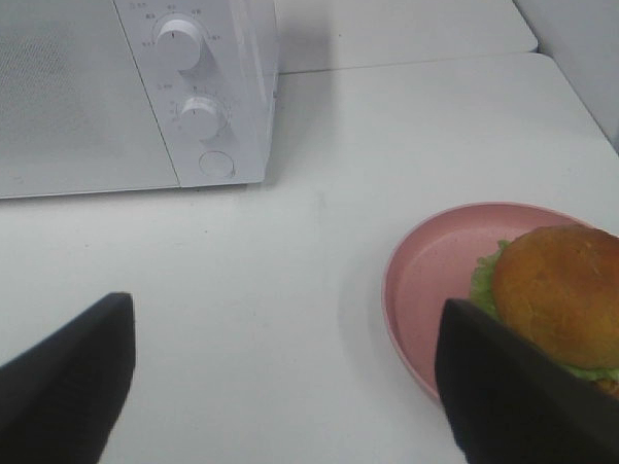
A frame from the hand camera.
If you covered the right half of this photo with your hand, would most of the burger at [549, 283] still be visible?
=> No.
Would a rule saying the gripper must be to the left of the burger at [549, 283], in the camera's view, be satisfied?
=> Yes.
